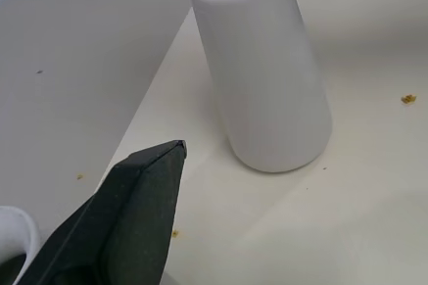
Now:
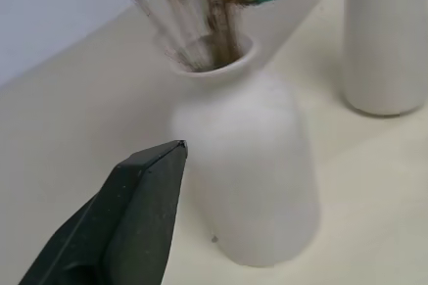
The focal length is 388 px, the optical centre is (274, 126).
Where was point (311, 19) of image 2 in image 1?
[186, 31]
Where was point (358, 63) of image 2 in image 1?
[238, 122]
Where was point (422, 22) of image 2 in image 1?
[306, 60]
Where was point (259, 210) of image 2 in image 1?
out of view
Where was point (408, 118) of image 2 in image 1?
[313, 171]
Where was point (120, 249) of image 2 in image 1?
on the gripper
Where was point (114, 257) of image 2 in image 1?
on the gripper
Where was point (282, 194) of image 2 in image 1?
out of view
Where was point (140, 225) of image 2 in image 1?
on the gripper
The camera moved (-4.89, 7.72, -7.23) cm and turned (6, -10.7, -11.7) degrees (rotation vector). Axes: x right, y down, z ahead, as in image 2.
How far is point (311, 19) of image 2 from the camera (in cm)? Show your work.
In image 1: (186, 31)
Lens distortion: small
Corrected for the turn = (186, 31) rotated by (-6, 10.7, 11.7) degrees = (277, 67)
Parallax in y = 67 − 19 = 48 px
Pixels from centre = 67 − 126 = -59 px
Depth = (focal length × move down − pixels from centre × move ahead) ÷ parallax = (388 × 7.72 − (-59) × (-7.23)) ÷ 48 = (2995.36 − 426.57) ÷ 48 = 2568.79 ÷ 48 = 53.5 cm
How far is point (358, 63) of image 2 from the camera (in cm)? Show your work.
In image 1: (238, 122)
Lens distortion: small
Corrected for the turn = (238, 122) rotated by (-6, 10.7, 11.7) degrees = (308, 163)
Parallax in y = 163 − 63 = 100 px
Pixels from centre = 163 − 126 = 37 px
Depth = (focal length × move down − pixels from centre × move ahead) ÷ parallax = (388 × 7.72 − 37 × (-7.23)) ÷ 100 = (2995.36 − (-267.51)) ÷ 100 = 3262.87 ÷ 100 = 32.6 cm
